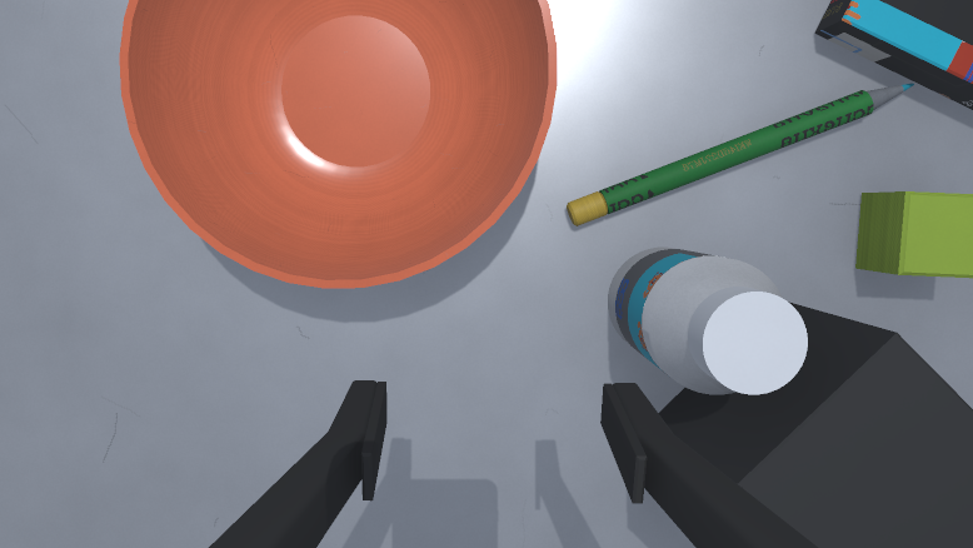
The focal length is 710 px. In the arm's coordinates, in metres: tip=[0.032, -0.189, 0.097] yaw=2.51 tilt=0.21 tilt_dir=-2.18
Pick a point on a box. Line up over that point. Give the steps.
Box: pixel (848, 446)
Where the gripper would land: (476, 314)
Error right in the picture: about 0.110 m
Error up in the picture: about -0.027 m
Picture right, in the arm's axes = (cos(yaw), sin(yaw)) = (cos(2.51), sin(2.51)) = (-0.807, 0.590)
Picture up, in the arm's axes = (-sin(yaw), cos(yaw)) = (-0.590, -0.807)
Move = error right * picture right + error up * picture up = 0.110 * (-0.807, 0.590) + (-0.027) * (-0.590, -0.807) = (-0.073, 0.087) m
Target = tip + move = (0.032, -0.189) + (-0.073, 0.087) = (-0.041, -0.102) m
Length of the move = sqrt((-0.073)^2 + 0.087^2) = 0.114 m
Lined up to begin with (within 0.02 m)? 0.114 >= 0.02, so no
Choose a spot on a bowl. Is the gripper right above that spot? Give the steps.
Bowl: pixel (338, 105)
Where the gripper would land: (476, 314)
Error right in the picture: about -0.058 m
Error up in the picture: about 0.086 m
Picture right, in the arm's axes = (cos(yaw), sin(yaw)) = (cos(2.51), sin(2.51)) = (-0.807, 0.590)
Picture up, in the arm's axes = (-sin(yaw), cos(yaw)) = (-0.590, -0.807)
Move = error right * picture right + error up * picture up = -0.058 * (-0.807, 0.590) + 0.086 * (-0.590, -0.807) = (-0.004, -0.104) m
Target = tip + move = (0.032, -0.189) + (-0.004, -0.104) = (0.028, -0.293) m
Length of the move = sqrt((-0.004)^2 + (-0.104)^2) = 0.104 m
Lined up (within 0.02 m)? 0.104 >= 0.02, so no
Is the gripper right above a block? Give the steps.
Block: pixel (916, 234)
Where the gripper would land: (476, 314)
Error right in the picture: about 0.159 m
Error up in the picture: about 0.036 m
Picture right, in the arm's axes = (cos(yaw), sin(yaw)) = (cos(2.51), sin(2.51)) = (-0.807, 0.590)
Picture up, in the arm's axes = (-sin(yaw), cos(yaw)) = (-0.590, -0.807)
Move = error right * picture right + error up * picture up = 0.159 * (-0.807, 0.590) + 0.036 * (-0.590, -0.807) = (-0.150, 0.065) m
Target = tip + move = (0.032, -0.189) + (-0.150, 0.065) = (-0.118, -0.124) m
Length of the move = sqrt((-0.150)^2 + 0.065^2) = 0.163 m
Lined up (within 0.02 m)? 0.163 >= 0.02, so no
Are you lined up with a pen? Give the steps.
Pen: pixel (729, 154)
Where the gripper would land: (476, 314)
Error right in the picture: about 0.098 m
Error up in the picture: about 0.067 m
Picture right, in the arm's axes = (cos(yaw), sin(yaw)) = (cos(2.51), sin(2.51)) = (-0.807, 0.590)
Picture up, in the arm's axes = (-sin(yaw), cos(yaw)) = (-0.590, -0.807)
Move = error right * picture right + error up * picture up = 0.098 * (-0.807, 0.590) + 0.067 * (-0.590, -0.807) = (-0.119, 0.004) m
Target = tip + move = (0.032, -0.189) + (-0.119, 0.004) = (-0.087, -0.185) m
Length of the move = sqrt((-0.119)^2 + 0.004^2) = 0.119 m
Lined up (within 0.02 m)? 0.119 >= 0.02, so no
